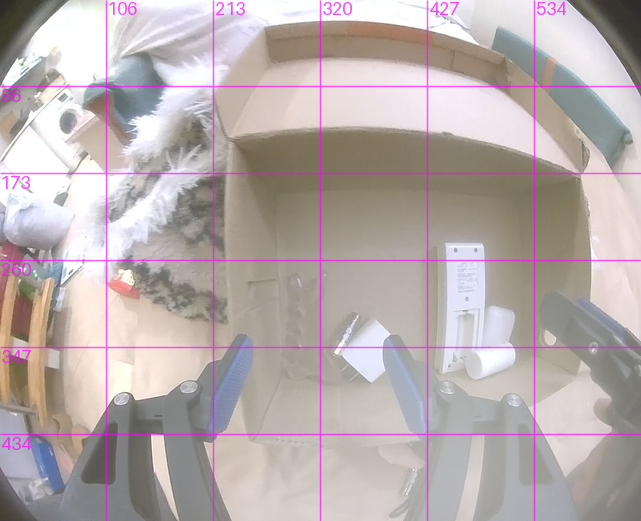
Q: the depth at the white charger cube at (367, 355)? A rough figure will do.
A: Somewhere near 19 cm.
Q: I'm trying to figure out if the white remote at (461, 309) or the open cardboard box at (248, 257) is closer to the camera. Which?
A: the open cardboard box
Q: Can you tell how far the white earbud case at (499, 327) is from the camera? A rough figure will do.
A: I'd estimate 19 cm.
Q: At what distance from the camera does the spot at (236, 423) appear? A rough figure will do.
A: I'd say 19 cm.
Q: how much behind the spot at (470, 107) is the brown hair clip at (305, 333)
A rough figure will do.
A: Around 8 cm deeper.
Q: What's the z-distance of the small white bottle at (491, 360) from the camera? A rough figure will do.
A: Depth: 17 cm.
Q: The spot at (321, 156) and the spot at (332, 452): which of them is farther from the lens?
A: Looks like the spot at (332, 452).
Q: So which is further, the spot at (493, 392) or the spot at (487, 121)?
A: the spot at (493, 392)
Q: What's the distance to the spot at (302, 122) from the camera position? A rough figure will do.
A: Looks like 12 cm.
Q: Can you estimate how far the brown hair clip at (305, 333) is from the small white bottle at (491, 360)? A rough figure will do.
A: Close to 17 cm.
